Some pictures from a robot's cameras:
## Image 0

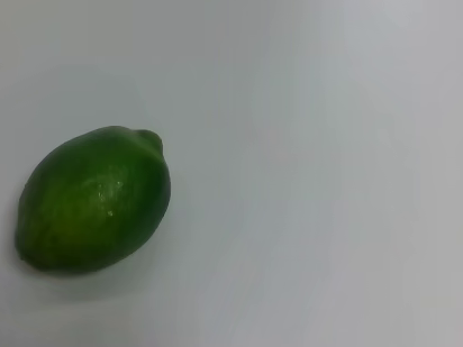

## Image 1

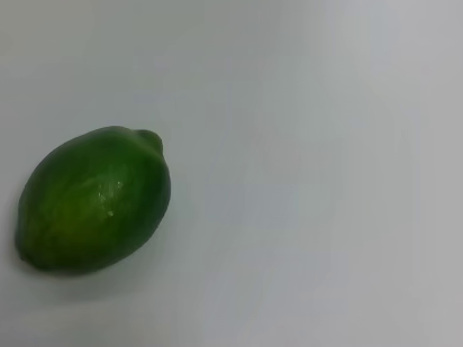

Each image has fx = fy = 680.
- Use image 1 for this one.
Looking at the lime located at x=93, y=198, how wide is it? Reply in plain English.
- Around 7.6 centimeters across.
